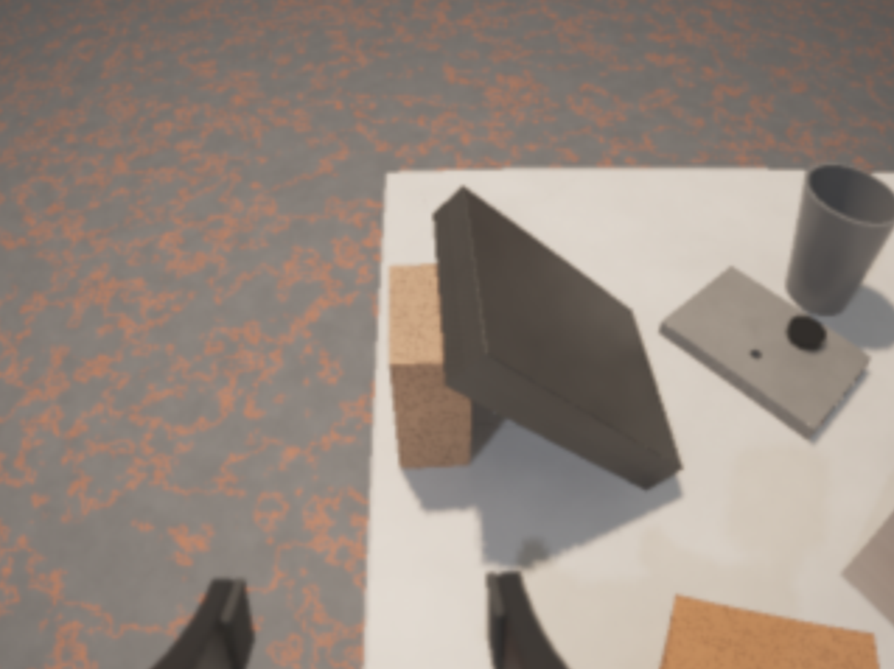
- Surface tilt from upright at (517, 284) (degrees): 48 deg
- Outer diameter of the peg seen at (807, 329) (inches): 1.0 inches
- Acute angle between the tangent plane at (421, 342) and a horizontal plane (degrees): 0 deg
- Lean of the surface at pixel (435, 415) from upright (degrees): 0 deg
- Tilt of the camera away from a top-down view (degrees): 44 deg
